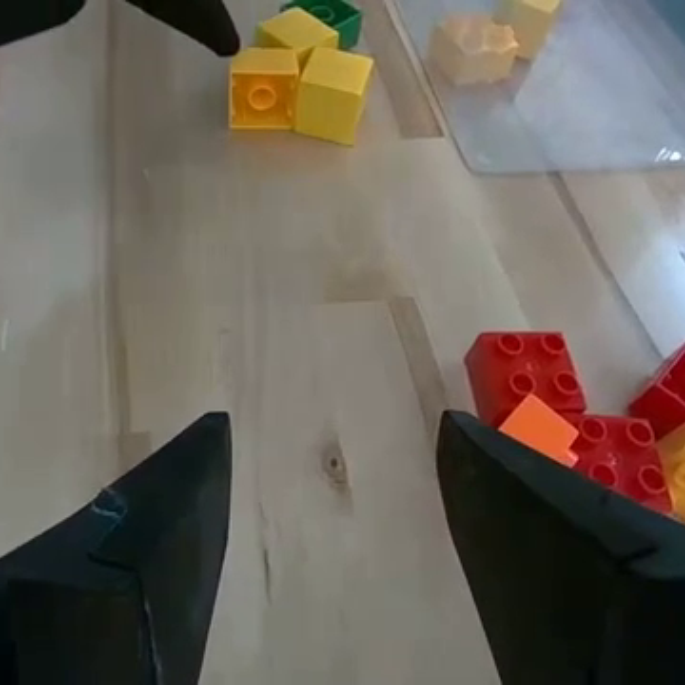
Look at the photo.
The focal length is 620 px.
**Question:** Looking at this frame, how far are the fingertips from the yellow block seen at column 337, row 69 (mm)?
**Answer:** Roughly 232 millimetres.

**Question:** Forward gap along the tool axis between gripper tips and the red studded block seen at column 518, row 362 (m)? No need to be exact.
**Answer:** Roughly 0.10 metres.

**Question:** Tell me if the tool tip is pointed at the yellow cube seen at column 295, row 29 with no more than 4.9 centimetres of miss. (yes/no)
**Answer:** No.

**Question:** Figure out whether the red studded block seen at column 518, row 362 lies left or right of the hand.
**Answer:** Right.

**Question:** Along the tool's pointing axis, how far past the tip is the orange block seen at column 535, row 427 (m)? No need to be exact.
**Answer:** Roughly 0.07 metres.

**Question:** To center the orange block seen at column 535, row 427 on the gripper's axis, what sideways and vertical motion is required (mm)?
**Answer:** Right by 65 millimetres and down by 37 millimetres.

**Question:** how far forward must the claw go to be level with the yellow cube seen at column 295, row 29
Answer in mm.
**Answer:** Roughly 241 millimetres.

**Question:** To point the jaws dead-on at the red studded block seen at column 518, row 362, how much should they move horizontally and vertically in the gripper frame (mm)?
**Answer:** Right by 69 millimetres and down by 28 millimetres.

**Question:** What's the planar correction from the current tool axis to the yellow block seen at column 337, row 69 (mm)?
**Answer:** Right by 11 millimetres and up by 73 millimetres.

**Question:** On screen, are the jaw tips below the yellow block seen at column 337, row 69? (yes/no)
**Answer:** Yes.

